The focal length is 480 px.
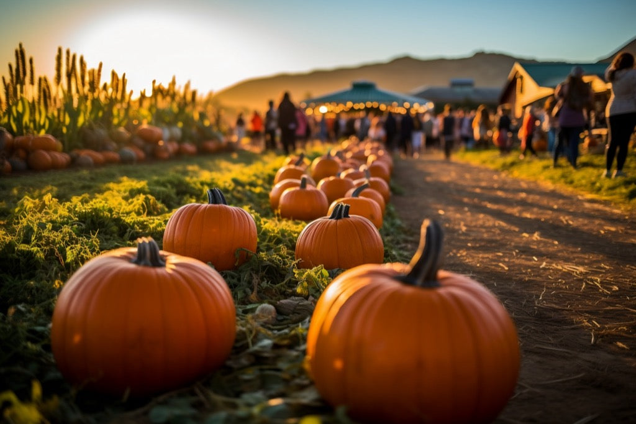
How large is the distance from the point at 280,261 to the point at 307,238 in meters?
0.29

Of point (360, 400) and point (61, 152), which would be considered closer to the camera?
point (360, 400)

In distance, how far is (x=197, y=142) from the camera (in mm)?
17031

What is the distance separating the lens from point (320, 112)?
41.8 m

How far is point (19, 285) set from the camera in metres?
3.14

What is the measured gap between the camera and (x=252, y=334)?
8.14ft

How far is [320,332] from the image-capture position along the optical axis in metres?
2.04

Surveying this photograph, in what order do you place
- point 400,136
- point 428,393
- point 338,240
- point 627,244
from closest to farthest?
point 428,393
point 338,240
point 627,244
point 400,136

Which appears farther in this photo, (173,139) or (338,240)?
(173,139)

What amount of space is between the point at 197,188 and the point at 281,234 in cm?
256

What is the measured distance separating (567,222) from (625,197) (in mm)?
1914

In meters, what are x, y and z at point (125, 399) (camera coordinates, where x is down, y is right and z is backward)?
(0.77, -0.79, -1.97)

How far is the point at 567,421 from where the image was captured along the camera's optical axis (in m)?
2.16

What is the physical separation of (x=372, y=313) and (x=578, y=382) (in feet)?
4.64

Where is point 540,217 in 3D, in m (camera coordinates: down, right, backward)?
(0.08, 3.32, -7.17)

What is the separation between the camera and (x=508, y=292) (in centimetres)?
402

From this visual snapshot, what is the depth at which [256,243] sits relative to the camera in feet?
13.1

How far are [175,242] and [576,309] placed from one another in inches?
123

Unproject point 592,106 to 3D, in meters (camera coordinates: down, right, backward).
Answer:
(-2.21, 5.77, -10.08)

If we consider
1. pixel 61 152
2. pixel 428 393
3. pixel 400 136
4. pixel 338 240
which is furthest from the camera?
pixel 400 136

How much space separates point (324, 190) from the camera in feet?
22.5

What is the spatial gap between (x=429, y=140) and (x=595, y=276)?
2749cm

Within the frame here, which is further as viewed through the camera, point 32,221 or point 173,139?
point 173,139
